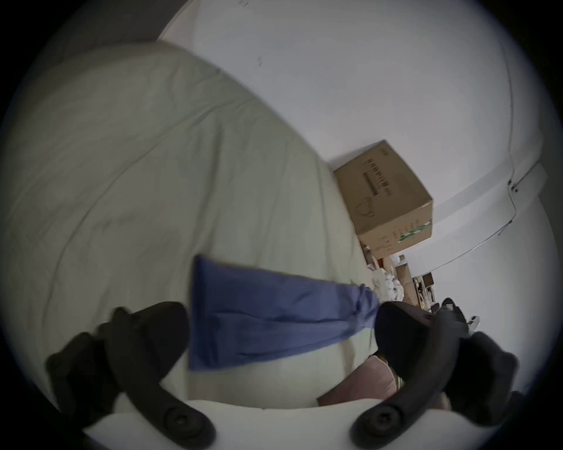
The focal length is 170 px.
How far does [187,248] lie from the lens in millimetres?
173

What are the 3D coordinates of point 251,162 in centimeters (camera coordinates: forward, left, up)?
(35.6, 6.8, 14.3)

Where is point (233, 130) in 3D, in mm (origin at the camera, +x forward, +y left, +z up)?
(356, 118, 235)

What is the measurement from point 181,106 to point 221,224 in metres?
0.274

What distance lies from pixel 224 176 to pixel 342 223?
60.2 centimetres

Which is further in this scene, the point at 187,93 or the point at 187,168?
the point at 187,93

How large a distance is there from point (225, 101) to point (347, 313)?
2.294 ft

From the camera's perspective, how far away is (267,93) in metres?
0.743

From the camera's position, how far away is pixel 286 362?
0.196 meters

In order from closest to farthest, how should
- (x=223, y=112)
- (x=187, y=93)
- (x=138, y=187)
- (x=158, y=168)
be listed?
(x=138, y=187) → (x=158, y=168) → (x=187, y=93) → (x=223, y=112)

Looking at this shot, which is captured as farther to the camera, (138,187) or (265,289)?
(265,289)

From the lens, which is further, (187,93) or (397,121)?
(397,121)

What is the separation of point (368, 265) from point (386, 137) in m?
0.927

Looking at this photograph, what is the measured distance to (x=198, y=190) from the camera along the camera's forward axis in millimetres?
217

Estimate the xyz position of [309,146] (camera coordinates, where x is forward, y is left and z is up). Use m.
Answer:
(0.926, -0.165, 0.476)

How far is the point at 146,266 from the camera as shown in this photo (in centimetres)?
12.8

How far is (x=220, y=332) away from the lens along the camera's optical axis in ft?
0.510

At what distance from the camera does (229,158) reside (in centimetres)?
30.0

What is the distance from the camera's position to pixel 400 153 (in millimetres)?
1050

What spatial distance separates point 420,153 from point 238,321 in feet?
5.446

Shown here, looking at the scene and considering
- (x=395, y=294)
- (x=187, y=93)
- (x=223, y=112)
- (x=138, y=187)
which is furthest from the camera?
(x=395, y=294)

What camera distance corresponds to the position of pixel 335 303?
1.189 ft

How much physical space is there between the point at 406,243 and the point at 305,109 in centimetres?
114.2
